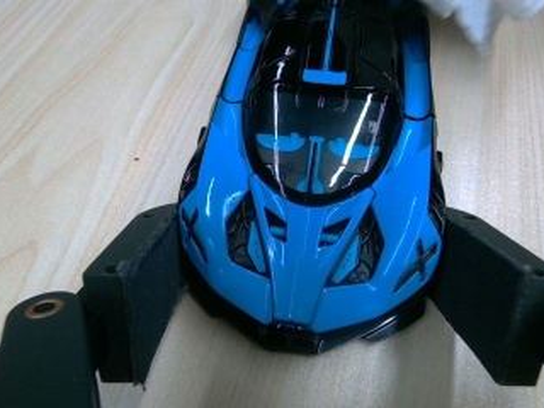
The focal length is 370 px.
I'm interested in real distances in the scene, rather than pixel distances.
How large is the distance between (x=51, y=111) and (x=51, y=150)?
0.064ft

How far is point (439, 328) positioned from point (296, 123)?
0.066 m

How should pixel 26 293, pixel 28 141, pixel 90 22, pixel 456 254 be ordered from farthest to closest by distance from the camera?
pixel 90 22 > pixel 28 141 > pixel 26 293 > pixel 456 254

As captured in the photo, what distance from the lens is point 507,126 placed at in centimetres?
12.9

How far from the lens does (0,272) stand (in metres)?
0.112

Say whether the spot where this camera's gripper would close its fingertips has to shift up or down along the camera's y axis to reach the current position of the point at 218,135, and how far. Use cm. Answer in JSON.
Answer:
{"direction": "up", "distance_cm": 2.4}

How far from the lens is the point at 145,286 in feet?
0.226

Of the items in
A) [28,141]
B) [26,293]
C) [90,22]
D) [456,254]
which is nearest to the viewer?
[456,254]

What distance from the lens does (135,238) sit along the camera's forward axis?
7.4 centimetres

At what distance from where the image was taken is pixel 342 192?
84 mm

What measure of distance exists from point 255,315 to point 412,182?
46mm

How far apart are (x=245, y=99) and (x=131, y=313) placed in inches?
2.29

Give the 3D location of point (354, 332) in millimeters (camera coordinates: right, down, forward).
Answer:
(17, 27, 78)

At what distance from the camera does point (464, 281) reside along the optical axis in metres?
0.076

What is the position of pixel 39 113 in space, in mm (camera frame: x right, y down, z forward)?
(-90, -35, 142)

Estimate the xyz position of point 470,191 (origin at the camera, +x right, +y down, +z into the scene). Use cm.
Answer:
(6.3, -0.4, 11.8)

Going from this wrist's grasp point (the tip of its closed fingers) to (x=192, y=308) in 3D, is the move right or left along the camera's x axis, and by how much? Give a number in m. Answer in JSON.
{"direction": "left", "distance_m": 0.031}

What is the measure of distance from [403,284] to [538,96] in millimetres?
107

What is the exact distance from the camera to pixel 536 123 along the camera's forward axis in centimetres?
12.9

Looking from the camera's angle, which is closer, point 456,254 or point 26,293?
point 456,254

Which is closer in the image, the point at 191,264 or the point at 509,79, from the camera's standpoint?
the point at 191,264

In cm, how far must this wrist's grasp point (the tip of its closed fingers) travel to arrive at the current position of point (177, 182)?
4.5

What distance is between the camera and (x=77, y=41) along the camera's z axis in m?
0.160

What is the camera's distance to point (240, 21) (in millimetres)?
161

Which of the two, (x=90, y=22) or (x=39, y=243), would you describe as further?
(x=90, y=22)

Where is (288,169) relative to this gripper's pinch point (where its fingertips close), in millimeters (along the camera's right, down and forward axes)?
(-5, -16, -27)

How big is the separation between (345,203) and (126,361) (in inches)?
2.12
